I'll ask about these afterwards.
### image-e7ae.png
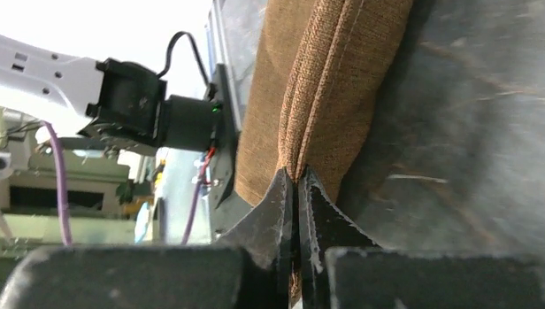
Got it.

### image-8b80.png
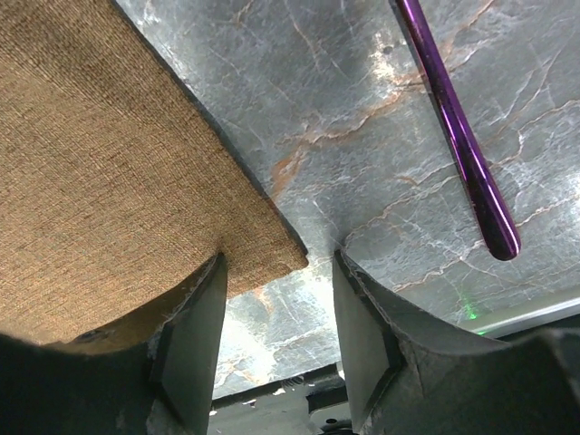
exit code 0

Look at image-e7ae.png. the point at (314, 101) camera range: 15 cm.
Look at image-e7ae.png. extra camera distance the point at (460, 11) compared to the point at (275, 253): 8 cm.
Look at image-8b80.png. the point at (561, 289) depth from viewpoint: 17 cm.
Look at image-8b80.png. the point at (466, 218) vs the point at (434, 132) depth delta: 2 cm.
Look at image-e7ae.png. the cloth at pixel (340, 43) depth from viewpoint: 15 cm.
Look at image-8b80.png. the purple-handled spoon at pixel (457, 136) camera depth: 12 cm.
